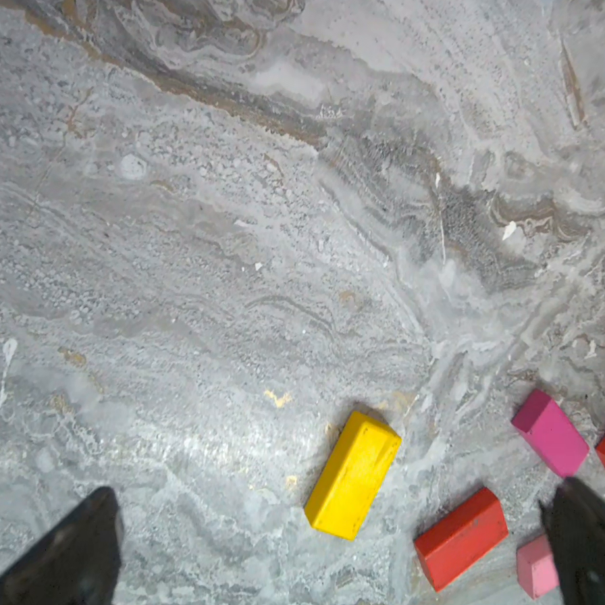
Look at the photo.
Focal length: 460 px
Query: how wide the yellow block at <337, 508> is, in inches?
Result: 1.3 in
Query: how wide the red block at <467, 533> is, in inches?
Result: 1.3 in
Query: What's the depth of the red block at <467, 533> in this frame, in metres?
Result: 0.283 m
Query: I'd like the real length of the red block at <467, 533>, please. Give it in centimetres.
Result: 6.1 cm
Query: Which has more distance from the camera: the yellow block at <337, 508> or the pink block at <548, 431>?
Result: the pink block
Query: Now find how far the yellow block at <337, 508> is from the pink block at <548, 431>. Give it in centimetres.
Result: 14.9 cm
